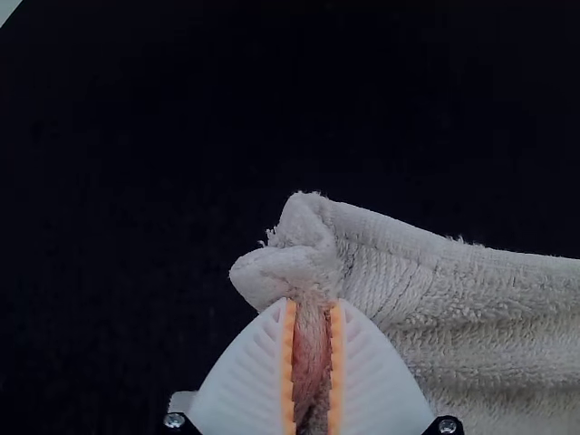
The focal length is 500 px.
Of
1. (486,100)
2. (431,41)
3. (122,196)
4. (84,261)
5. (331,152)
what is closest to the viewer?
(84,261)

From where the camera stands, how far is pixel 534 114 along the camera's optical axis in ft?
1.079

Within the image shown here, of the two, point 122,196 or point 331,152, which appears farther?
point 331,152

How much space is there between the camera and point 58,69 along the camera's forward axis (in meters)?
0.323

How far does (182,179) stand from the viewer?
270mm

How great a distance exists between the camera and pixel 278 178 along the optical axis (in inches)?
10.84

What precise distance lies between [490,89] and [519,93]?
0.026m

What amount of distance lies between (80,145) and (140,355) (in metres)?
0.147

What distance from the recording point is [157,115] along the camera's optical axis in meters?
0.297

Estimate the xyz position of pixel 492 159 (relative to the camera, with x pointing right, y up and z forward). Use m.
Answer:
(0.112, 0.043, 0.299)

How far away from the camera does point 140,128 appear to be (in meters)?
0.290

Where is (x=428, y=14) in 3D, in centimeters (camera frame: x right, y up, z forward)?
(9.7, 18.3, 38.8)

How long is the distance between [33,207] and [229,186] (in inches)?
4.85

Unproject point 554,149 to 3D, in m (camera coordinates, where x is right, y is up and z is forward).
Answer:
(0.167, 0.054, 0.310)

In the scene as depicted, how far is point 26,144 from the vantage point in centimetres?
27.9

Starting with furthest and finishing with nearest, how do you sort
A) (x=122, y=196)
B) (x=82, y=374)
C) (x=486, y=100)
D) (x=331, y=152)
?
(x=486, y=100) > (x=331, y=152) > (x=122, y=196) > (x=82, y=374)

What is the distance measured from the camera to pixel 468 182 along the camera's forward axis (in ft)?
0.936

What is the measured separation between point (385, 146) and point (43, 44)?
0.303m

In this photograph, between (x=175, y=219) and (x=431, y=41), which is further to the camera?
(x=431, y=41)

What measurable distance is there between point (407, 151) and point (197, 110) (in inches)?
5.26

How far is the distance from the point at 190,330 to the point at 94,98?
7.32 inches

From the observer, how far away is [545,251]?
0.263 m

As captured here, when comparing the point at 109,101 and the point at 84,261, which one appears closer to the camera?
the point at 84,261
